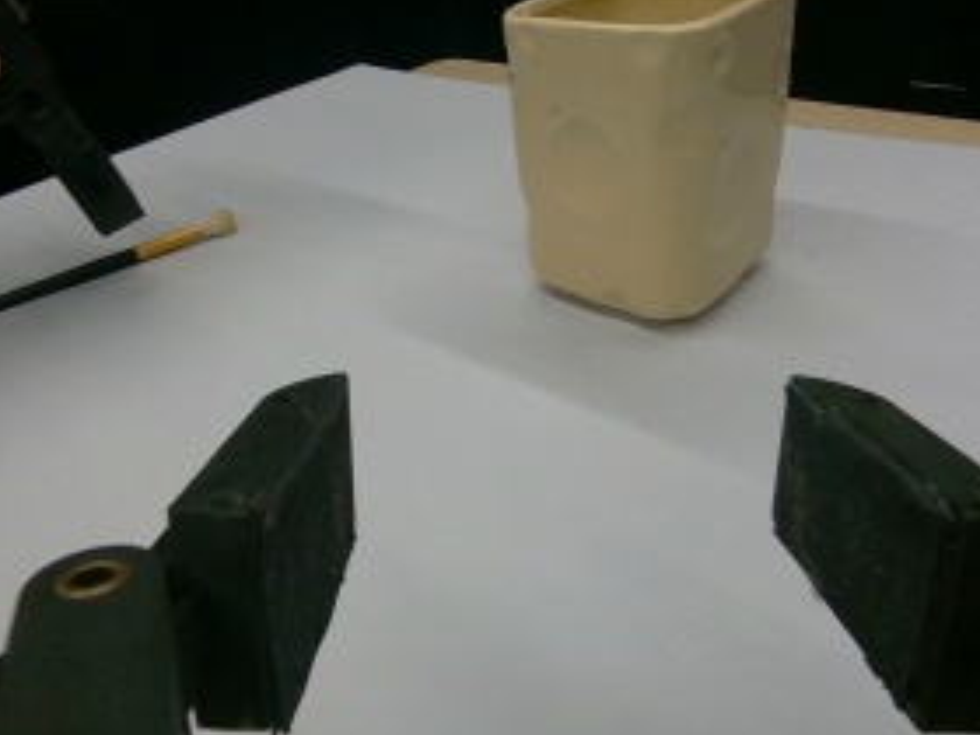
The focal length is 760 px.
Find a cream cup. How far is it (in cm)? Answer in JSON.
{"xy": [656, 134], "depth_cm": 23.9}
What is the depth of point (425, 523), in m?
0.227
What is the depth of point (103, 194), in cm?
35.1
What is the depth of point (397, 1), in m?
1.588
